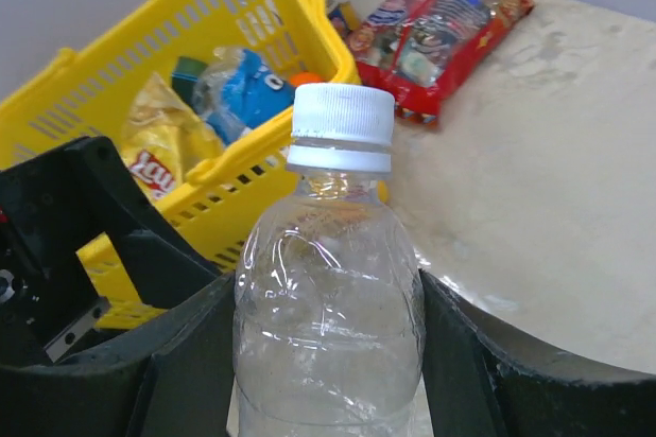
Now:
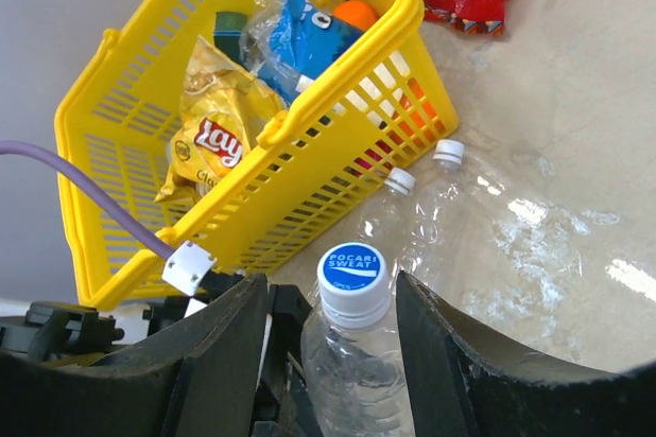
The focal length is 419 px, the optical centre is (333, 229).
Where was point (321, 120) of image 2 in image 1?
[253, 169]
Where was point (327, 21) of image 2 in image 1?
[279, 84]
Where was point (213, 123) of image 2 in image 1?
[151, 156]
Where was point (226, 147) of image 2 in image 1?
[159, 181]
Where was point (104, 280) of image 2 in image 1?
out of view
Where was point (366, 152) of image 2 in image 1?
hidden
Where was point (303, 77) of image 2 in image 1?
[246, 129]
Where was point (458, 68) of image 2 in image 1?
[394, 149]
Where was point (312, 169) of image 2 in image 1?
[240, 216]
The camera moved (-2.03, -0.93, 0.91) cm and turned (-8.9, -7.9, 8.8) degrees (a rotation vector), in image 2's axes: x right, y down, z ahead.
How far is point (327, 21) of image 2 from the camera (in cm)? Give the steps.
In image 1: (279, 84)
Lens distortion: small
Corrected for the turn = (279, 84) rotated by (8.9, 7.9, -8.8) degrees = (307, 15)
Shift in x = 307 - 327 = -20 px
Pixels from centre = 307 - 333 = -26 px
Depth = (focal length * move right - pixels from centre * move ahead) / shift = (419 * (-2.03) - (-26) * 0.91) / (-20) = (-850.57 - (-23.66)) / (-20) = -826.91 / (-20) = 41.3 cm
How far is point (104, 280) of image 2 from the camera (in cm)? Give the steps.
In image 1: out of view, so can't triangulate
Depth by eye: about 45.8 cm
